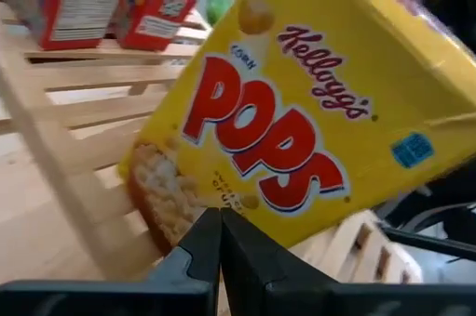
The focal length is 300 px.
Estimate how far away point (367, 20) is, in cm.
8.4
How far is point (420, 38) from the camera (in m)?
0.081
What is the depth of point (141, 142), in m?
0.143
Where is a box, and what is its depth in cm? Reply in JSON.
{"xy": [324, 108], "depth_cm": 9.6}
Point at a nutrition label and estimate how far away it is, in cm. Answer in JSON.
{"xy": [94, 19], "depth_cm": 18.3}
